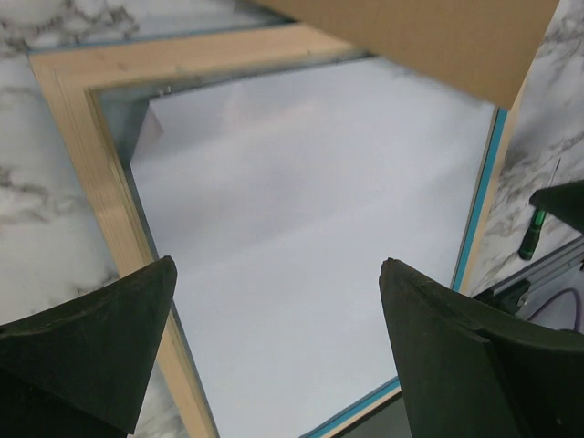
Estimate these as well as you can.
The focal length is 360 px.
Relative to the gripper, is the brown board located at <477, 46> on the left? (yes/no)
No

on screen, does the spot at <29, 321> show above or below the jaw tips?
Below

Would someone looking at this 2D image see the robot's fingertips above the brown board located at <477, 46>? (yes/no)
No

